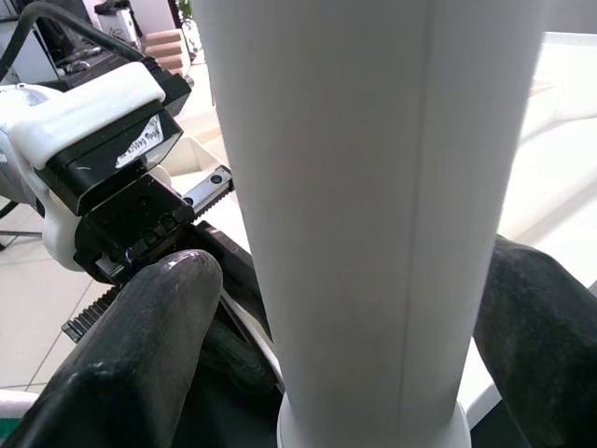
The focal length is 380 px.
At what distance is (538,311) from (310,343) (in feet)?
0.129

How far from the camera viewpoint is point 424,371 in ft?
0.228

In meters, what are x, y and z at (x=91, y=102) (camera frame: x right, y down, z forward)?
(-0.064, -0.036, 0.116)

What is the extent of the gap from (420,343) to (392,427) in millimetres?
25

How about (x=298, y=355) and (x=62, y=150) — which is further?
(x=62, y=150)

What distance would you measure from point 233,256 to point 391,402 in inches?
4.30

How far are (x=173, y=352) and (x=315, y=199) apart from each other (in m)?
0.039

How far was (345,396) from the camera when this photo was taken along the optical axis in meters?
0.073

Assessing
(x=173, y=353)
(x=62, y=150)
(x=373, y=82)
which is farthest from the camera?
(x=62, y=150)

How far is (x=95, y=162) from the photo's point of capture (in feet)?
0.379

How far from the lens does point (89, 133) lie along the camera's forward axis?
0.115 meters

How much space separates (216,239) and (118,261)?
42 mm

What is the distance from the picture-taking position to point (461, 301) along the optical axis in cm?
6.2

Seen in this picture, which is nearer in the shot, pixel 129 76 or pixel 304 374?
pixel 304 374

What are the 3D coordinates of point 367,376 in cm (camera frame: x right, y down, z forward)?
(1.2, 2.9, 6.9)

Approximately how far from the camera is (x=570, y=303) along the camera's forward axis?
0.205ft

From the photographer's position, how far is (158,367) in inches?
2.41

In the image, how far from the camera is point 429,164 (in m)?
0.050

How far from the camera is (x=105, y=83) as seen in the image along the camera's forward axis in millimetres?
119

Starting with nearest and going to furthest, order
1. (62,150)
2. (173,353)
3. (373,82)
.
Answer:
1. (373,82)
2. (173,353)
3. (62,150)

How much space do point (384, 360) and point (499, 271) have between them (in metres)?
0.029

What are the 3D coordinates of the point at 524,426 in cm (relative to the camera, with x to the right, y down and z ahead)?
(4.0, 3.7, 6.7)

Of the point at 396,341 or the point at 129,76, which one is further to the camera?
the point at 129,76
